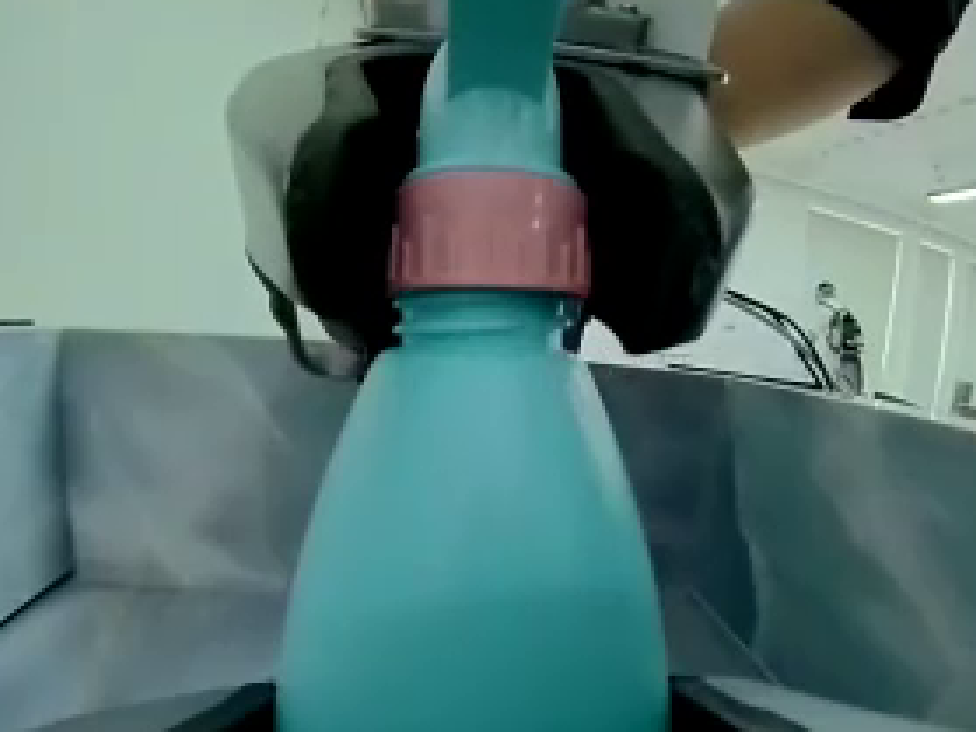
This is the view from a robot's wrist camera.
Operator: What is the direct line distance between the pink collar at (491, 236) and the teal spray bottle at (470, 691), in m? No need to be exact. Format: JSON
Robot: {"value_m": 0.06}
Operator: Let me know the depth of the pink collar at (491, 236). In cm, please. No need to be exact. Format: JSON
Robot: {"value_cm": 7}
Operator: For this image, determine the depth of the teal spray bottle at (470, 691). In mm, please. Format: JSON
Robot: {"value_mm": 61}
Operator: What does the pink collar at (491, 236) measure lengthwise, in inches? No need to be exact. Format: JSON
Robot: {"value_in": 1}
